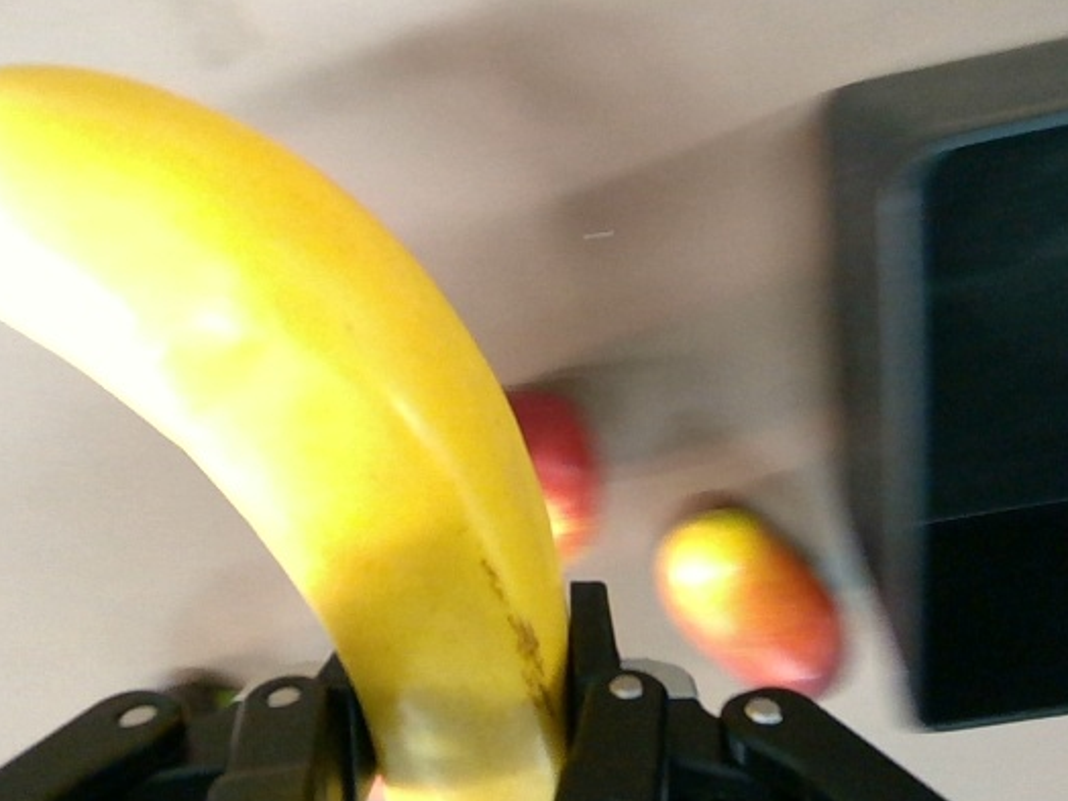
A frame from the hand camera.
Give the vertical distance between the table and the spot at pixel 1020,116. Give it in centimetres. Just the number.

9.2

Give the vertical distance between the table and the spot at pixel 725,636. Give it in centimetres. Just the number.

4.5

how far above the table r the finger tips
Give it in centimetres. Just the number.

17.7

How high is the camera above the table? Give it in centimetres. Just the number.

29.1

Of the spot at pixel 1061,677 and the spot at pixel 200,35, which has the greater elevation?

spot at pixel 1061,677

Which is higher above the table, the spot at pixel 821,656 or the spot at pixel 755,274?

spot at pixel 821,656

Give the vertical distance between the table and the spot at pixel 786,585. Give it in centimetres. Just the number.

4.3

